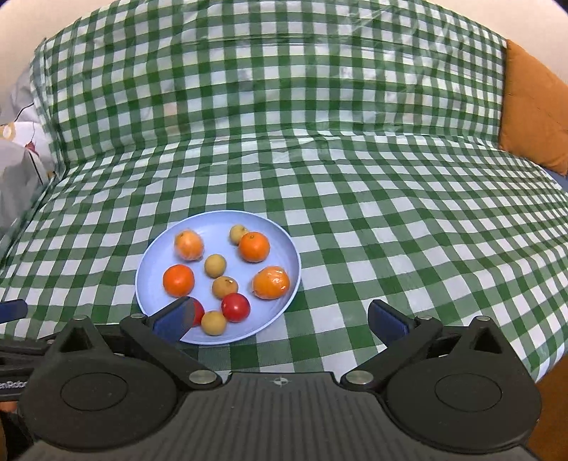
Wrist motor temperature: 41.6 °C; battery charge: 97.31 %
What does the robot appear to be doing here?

It seems to be getting ready to pick up a fruit-like item from a dish.

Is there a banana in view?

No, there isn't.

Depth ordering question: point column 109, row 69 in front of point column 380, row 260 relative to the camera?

nope

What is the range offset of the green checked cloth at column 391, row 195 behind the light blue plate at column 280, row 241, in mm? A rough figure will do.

95mm

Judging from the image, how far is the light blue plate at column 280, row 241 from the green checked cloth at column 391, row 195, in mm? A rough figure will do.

228mm

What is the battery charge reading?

97.31 %

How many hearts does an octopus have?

An octopus has three hearts.

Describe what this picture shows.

A black two-fingered gripper is in front of a pale blue dish of round orange, red and tan fruit-like items, set on a green and white checked cloth.

